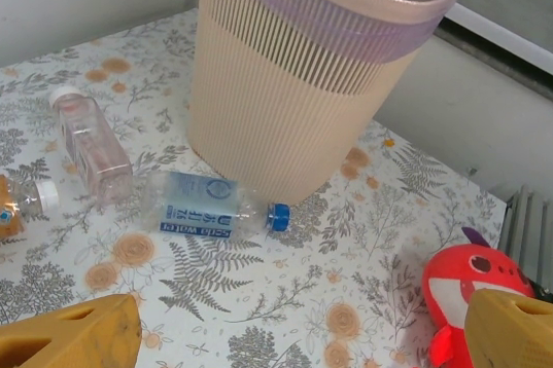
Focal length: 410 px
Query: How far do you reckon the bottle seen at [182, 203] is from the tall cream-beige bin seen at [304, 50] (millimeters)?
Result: 197 millimeters
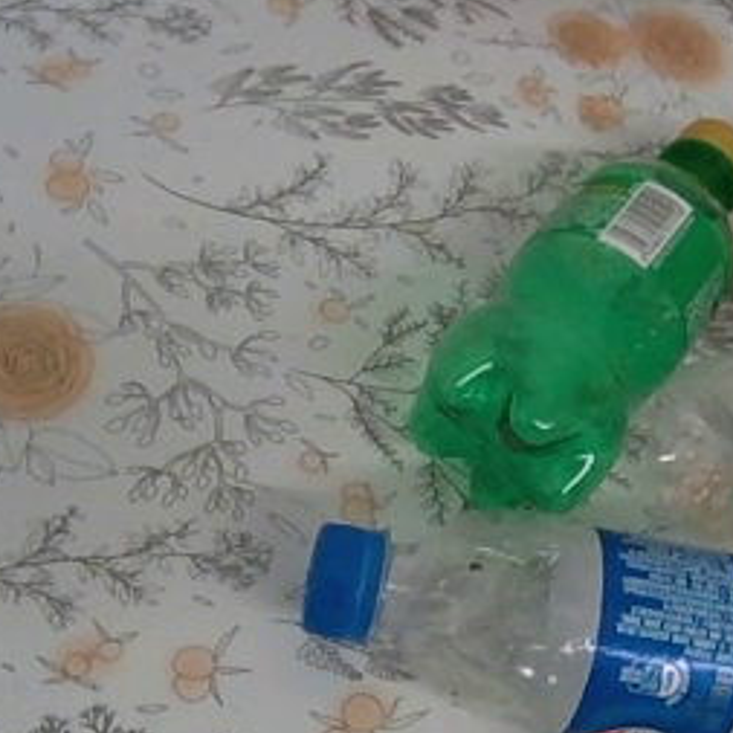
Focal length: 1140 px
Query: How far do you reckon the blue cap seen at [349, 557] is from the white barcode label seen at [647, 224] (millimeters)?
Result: 135 millimeters
